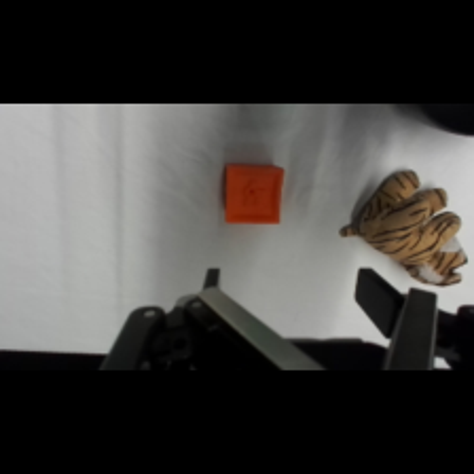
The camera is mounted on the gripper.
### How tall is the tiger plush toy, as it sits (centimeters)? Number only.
7.4

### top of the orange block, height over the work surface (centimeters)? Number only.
5.4

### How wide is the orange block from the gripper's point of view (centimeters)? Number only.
5.2

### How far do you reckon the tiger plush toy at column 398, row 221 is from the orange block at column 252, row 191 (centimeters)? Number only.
14.9

